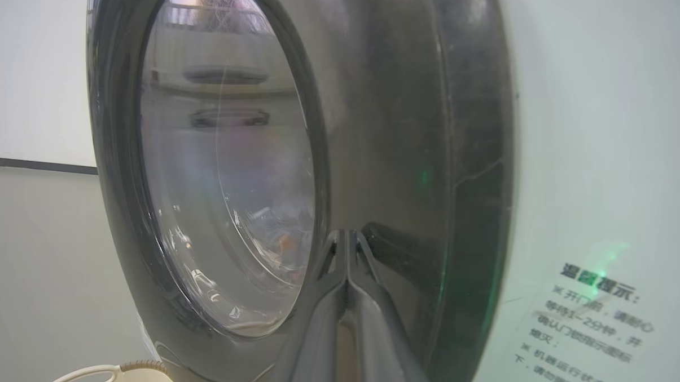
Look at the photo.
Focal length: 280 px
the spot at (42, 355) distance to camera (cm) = 45
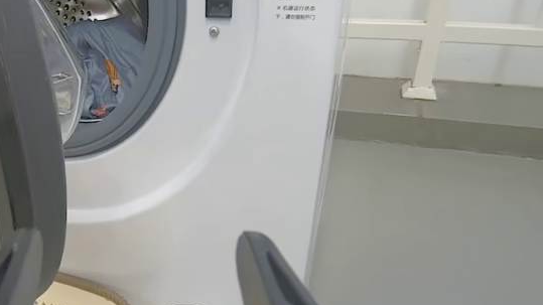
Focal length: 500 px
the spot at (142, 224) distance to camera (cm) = 48
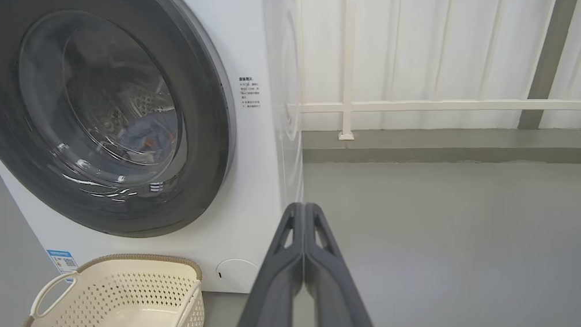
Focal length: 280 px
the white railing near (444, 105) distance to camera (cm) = 110
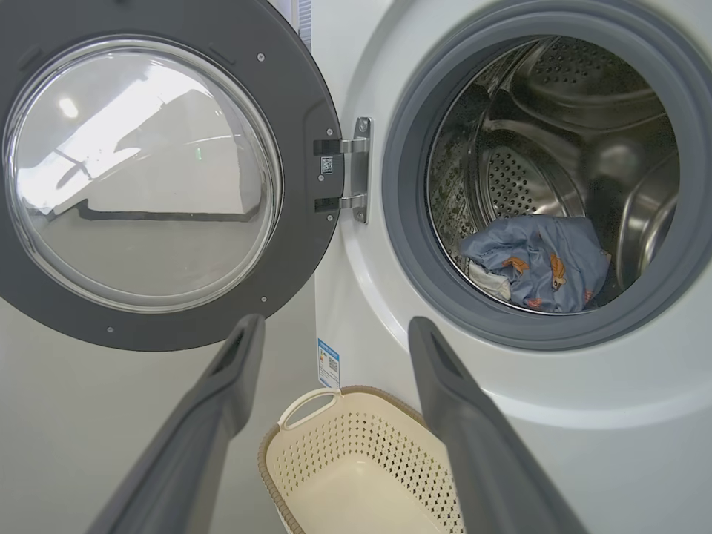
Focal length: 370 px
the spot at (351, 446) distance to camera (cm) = 56
